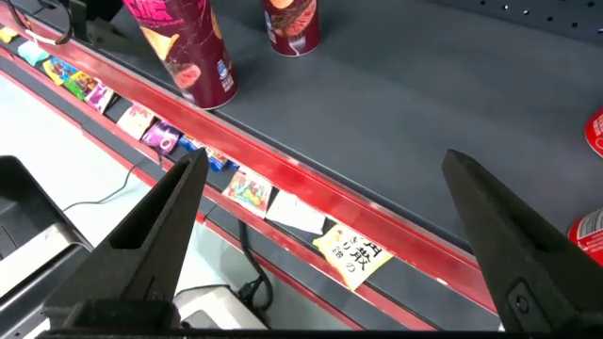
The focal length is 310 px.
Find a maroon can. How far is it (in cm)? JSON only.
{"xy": [176, 22], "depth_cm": 24.1}
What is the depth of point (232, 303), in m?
1.002
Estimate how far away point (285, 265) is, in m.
1.057
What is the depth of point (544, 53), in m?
0.342
